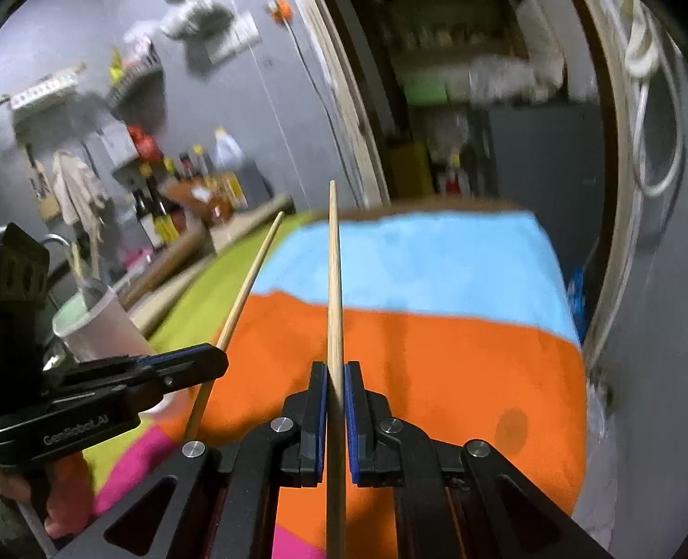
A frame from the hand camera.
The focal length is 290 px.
**Question:** distance from camera to the spot at <297, 350>?
1: 248 millimeters 2: 123 millimeters
**Answer:** 1

**Question:** If I'm looking through this camera, how far away is the spot at <187, 120>?
1: 1521 millimeters 2: 707 millimeters 3: 1037 millimeters
**Answer:** 2

**Question:** How far is the spot at <402, 174> to the spot at <365, 371>?
1: 1527 millimeters 2: 3092 millimeters
**Answer:** 1

**Question:** i need the depth for the spot at <365, 371>
1: 410 millimeters 2: 210 millimeters 3: 108 millimeters
**Answer:** 2

**Question:** From the camera, how far is the spot at <423, 389>?
1: 387 millimeters 2: 820 millimeters 3: 182 millimeters 4: 86 millimeters
**Answer:** 3

**Question:** depth of the spot at <402, 174>
1: 2853 millimeters 2: 5281 millimeters 3: 1542 millimeters 4: 833 millimeters
**Answer:** 3

**Question:** Looking from the camera, how much further away is the spot at <436, 366> than the spot at <294, 493>?
1: 52 millimeters 2: 25 millimeters
**Answer:** 1

